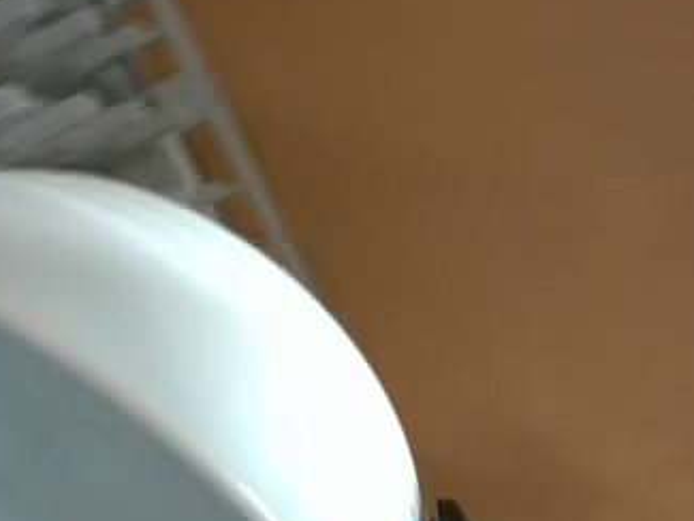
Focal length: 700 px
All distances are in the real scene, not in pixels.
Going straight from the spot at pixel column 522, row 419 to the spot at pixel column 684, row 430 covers 13 cm.
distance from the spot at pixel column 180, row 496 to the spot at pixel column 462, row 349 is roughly 46 cm
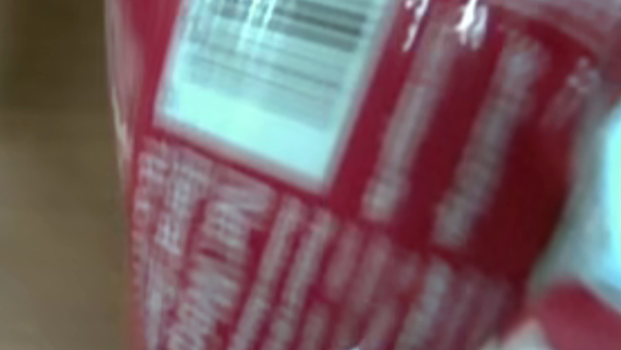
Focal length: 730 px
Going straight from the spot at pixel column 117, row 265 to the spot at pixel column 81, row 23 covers 10 cm.
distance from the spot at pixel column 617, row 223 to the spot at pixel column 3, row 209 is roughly 25 cm
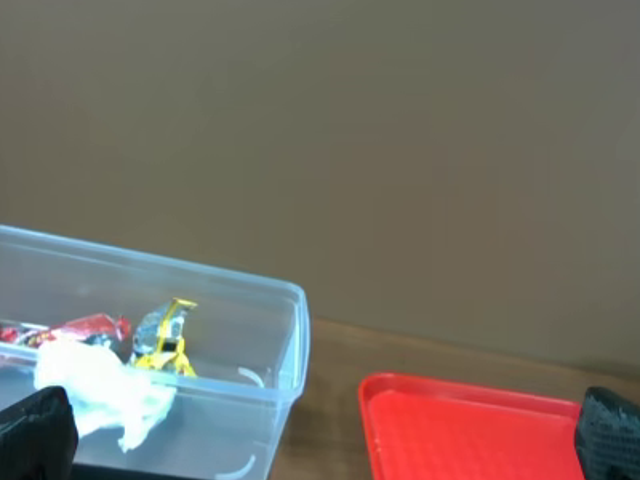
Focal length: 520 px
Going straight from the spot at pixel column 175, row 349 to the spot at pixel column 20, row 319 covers 17 cm.
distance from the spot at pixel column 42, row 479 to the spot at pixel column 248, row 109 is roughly 54 cm
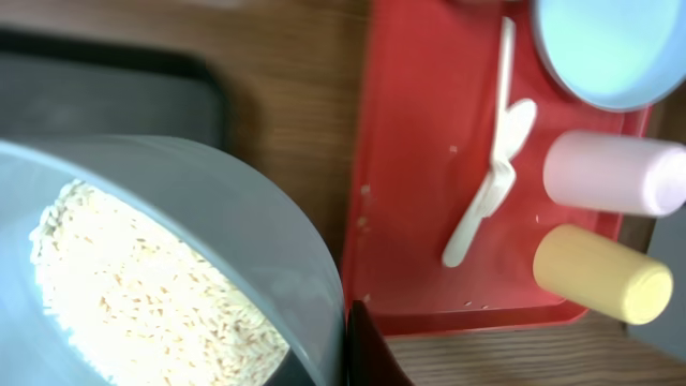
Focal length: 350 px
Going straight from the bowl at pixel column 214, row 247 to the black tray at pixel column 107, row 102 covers 21 cm.
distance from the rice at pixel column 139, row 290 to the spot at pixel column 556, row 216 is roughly 37 cm
